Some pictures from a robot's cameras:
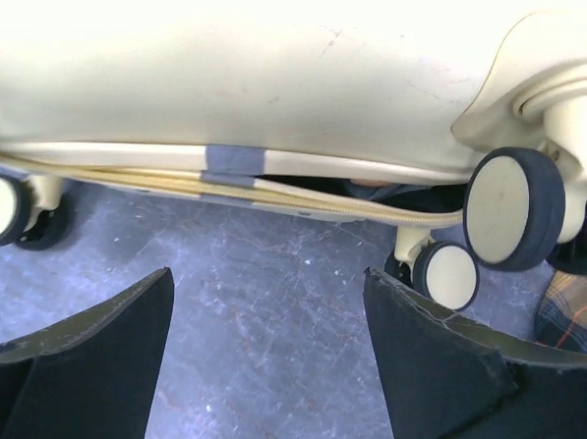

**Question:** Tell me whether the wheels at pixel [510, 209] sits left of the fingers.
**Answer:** Nope

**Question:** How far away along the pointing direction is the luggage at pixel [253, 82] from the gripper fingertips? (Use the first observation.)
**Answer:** 4.9 cm

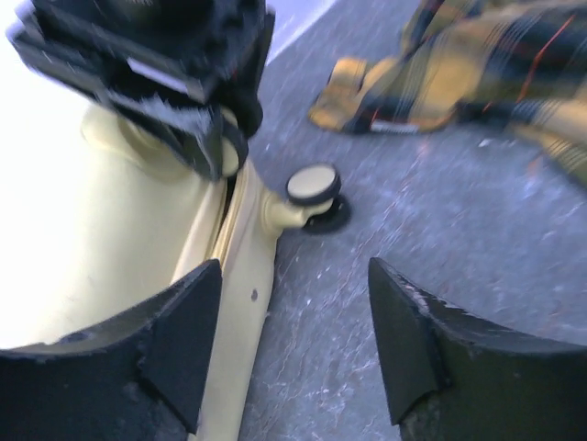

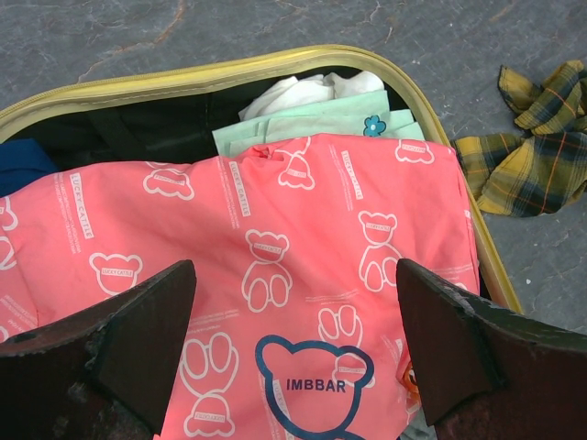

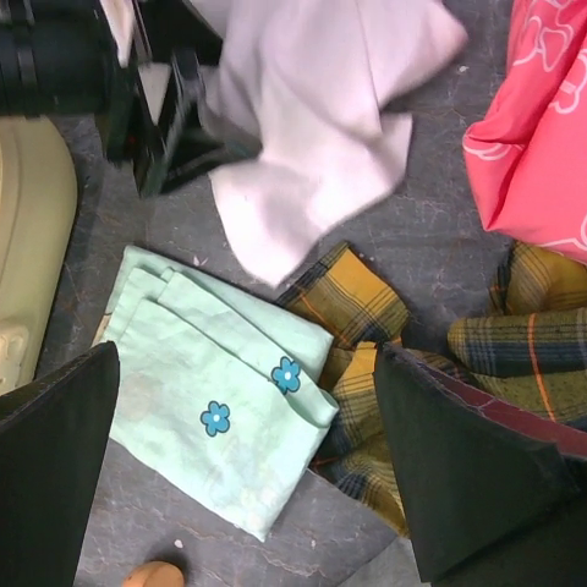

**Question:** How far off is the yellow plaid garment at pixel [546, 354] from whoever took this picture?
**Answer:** 23.9 cm

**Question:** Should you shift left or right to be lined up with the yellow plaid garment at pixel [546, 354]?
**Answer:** Right

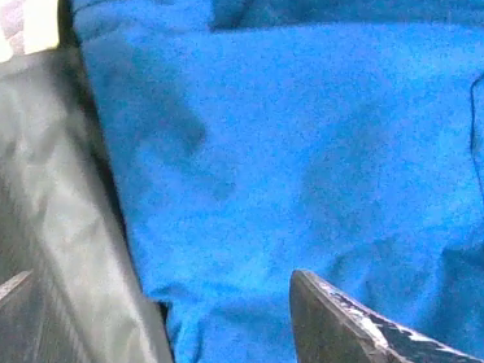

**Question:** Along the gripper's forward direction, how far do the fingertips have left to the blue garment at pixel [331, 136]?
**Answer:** 10.1 cm

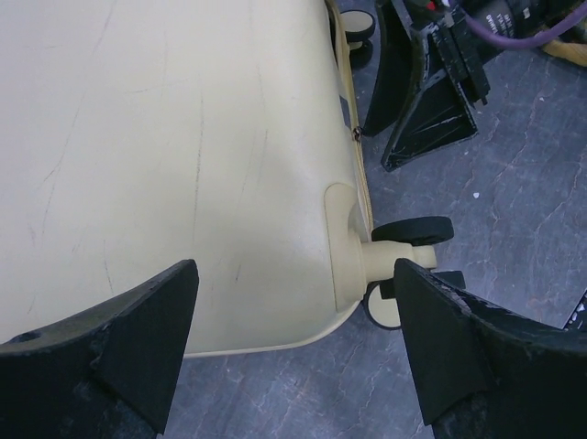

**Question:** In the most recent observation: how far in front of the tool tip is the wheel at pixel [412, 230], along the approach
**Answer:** 5.8 cm

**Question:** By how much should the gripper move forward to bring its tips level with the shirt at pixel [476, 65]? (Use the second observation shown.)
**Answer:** 23.3 cm

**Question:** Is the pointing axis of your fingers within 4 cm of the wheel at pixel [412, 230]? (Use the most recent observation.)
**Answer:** Nope

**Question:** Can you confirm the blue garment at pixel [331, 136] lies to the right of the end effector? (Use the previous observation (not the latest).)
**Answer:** Yep

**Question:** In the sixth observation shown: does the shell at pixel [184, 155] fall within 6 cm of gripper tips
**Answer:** Nope

